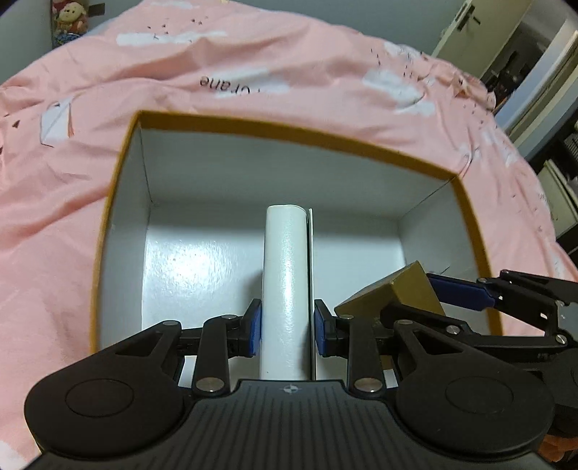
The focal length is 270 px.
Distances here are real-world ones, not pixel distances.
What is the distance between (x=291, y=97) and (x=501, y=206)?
390mm

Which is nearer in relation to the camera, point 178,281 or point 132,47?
point 178,281

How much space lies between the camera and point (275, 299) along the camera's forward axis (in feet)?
0.445

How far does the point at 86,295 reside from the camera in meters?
0.141

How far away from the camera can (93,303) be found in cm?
10.0

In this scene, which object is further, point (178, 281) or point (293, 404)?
point (178, 281)

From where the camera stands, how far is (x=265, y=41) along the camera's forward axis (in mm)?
377

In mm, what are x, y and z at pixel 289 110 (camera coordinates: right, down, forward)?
(-1, -179, 339)

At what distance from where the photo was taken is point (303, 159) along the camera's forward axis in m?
0.209

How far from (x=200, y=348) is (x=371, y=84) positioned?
1.862 ft

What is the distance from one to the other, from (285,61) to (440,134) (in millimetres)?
392

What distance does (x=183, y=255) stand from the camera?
8.92 inches

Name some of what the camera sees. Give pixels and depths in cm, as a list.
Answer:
- open carton (289, 132): 18.1 cm

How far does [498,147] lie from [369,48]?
1.810ft

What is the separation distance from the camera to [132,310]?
16.3 cm

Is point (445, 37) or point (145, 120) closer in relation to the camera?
point (145, 120)

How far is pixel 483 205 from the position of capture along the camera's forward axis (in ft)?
1.100

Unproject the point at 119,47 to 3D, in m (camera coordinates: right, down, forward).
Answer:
(-0.287, -0.329, 0.297)
